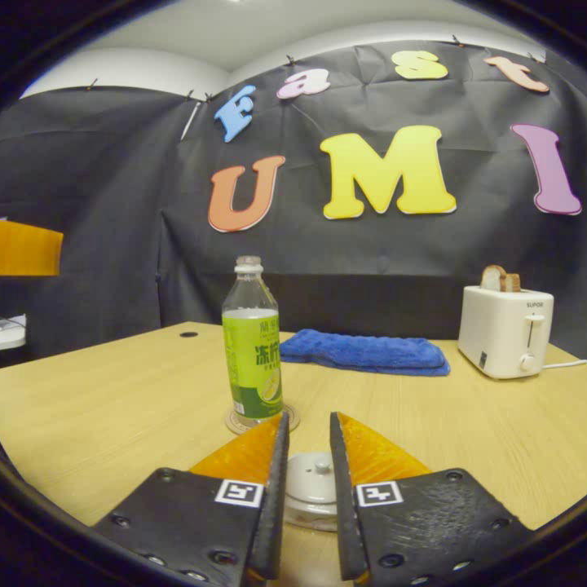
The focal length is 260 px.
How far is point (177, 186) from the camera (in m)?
1.015
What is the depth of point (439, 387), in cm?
37.5
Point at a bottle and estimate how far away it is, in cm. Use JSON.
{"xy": [252, 359], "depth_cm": 26.5}
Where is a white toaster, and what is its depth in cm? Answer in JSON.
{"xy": [505, 331], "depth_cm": 34.4}
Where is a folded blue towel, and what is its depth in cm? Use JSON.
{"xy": [364, 352], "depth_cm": 52.3}
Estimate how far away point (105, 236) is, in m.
0.850
